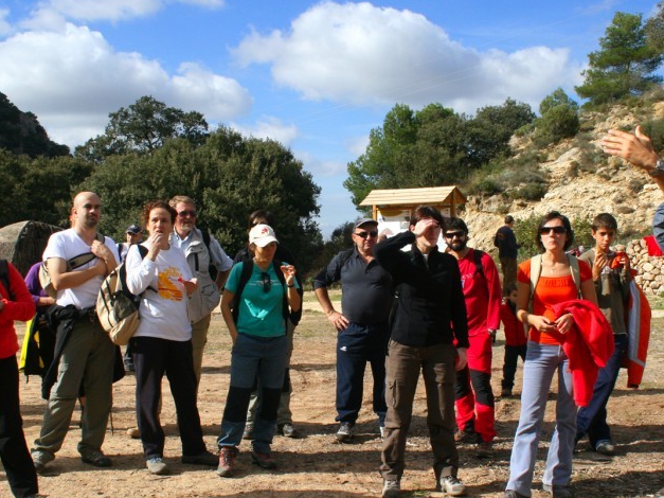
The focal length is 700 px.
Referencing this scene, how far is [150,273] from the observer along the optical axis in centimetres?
518

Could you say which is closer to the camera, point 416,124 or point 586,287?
point 586,287

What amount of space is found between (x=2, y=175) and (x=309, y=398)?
4638 centimetres

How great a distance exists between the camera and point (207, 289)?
6287 mm

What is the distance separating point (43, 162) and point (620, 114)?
41.2 meters

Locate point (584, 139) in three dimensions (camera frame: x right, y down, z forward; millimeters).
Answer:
(14107, -6127, 38918)

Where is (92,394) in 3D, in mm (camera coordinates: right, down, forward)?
(-1845, 1124, 5403)

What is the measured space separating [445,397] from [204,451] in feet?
6.71

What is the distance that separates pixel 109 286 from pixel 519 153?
41.0 m

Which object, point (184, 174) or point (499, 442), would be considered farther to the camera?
point (184, 174)

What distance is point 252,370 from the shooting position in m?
5.45

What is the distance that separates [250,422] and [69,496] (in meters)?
1.85

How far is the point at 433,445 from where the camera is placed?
4.81 meters

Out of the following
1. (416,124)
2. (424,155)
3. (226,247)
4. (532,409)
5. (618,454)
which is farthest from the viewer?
(416,124)

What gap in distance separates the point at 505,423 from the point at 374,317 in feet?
6.68

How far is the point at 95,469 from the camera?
5357 millimetres

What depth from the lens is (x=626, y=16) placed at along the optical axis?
177 feet

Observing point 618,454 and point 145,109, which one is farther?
point 145,109

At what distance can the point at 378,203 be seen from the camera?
2871 cm

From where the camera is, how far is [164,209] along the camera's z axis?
17.3ft

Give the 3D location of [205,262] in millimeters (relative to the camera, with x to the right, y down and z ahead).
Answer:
(-1118, 119, 6225)

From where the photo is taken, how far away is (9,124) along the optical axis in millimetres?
77392

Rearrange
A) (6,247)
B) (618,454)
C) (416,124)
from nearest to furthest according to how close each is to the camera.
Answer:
(618,454) → (6,247) → (416,124)
